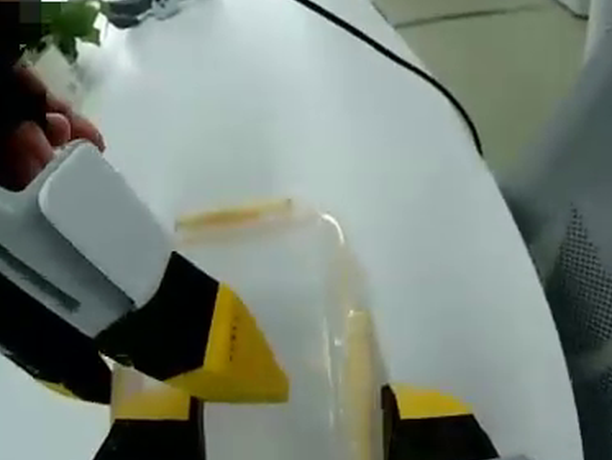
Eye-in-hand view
Is the lidded container at (x=304, y=447) or the tabletop at (x=299, y=110) the nearer one?

the lidded container

Looking at this photo, what's the depth of the spot at pixel (x=429, y=444) in millimeters?

68 mm

Range to the spot at pixel (x=565, y=166) in millimeters?

173 mm

Which lies at the greater depth: the spot at pixel (x=273, y=18) or the spot at pixel (x=296, y=105)?

the spot at pixel (x=273, y=18)

Is the spot at pixel (x=371, y=426) nearer than 300 mm to the camera or not?

yes

What distance separates the spot at pixel (x=392, y=406) from the camera in millimeters?

89 mm

what is distance between the tabletop at (x=299, y=110) and the lidded container at (x=304, y=447)
Answer in millimeters.

266 mm

Tell me the distance between the camera and the spot at pixel (x=373, y=383). Answer in millimeters.

180 mm

